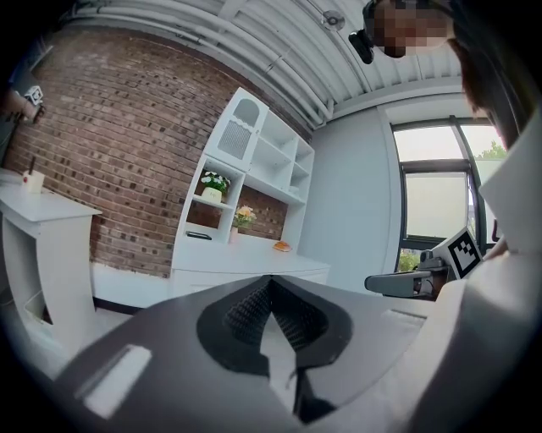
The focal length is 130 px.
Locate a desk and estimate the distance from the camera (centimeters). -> (246,267), 49 cm
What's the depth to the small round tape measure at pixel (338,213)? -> No small round tape measure in this image
